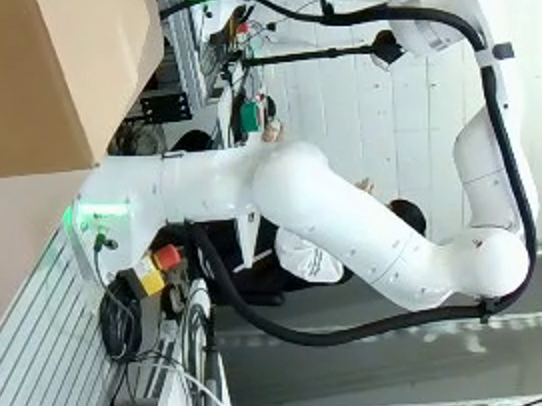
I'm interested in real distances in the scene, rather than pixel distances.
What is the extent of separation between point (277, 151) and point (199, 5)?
111.6cm

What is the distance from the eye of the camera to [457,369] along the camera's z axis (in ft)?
11.496

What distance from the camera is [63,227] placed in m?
1.036

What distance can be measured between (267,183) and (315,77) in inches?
101.22

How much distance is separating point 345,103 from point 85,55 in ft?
10.389

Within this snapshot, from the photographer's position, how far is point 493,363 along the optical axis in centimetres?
350.3

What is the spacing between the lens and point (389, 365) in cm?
362.8

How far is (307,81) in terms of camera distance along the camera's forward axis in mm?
3556

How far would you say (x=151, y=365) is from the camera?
1.250m

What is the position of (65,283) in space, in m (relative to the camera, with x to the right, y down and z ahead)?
(-0.301, 0.118, 1.031)

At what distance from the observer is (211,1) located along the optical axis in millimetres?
2070

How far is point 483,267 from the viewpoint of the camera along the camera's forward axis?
0.967 m

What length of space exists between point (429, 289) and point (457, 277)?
43 millimetres

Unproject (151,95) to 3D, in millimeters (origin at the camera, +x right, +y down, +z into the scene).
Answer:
(-358, -326, 2149)

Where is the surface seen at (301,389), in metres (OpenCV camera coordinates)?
(0.161, 0.935, 3.582)

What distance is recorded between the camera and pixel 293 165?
1.036 metres
